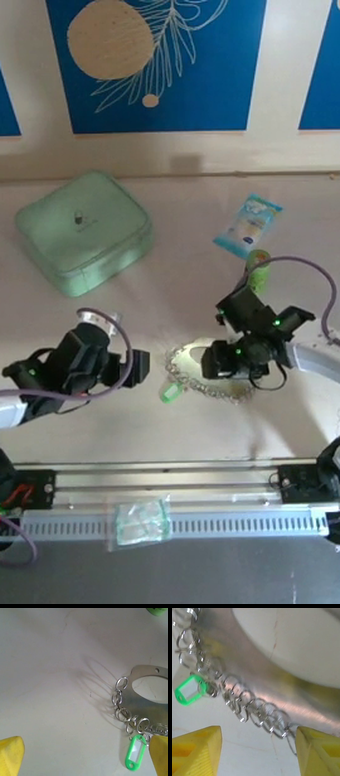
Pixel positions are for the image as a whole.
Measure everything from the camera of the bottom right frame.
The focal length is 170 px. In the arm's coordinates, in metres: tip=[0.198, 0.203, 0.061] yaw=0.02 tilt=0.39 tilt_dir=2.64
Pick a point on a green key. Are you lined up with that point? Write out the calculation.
Green key: pixel (189, 691)
Spot straight below the gripper: (278, 699)
Error right in the image ≈ -0.093 m
Error up in the image ≈ -0.005 m (measured parallel to the ground, though from here the point appears above the landing spot)
Image right, in the arm's axes = (cos(yaw), sin(yaw)) = (cos(0.02), sin(0.02)) = (1.000, 0.020)
Image up, in the arm's axes = (-sin(yaw), cos(yaw)) = (-0.020, 1.000)
Move = error right · image right + error up · image up = -0.093 · (1.000, 0.020) + (-0.005) · (-0.020, 1.000) = (-0.093, -0.007) m
Target = tip + move = (0.198, 0.203) + (-0.093, -0.007) = (0.105, 0.196) m
Length of the move = √((-0.093)² + (-0.007)²) = 0.093 m
Lined up (within 0.02 m)? 0.093 ≥ 0.02, so no
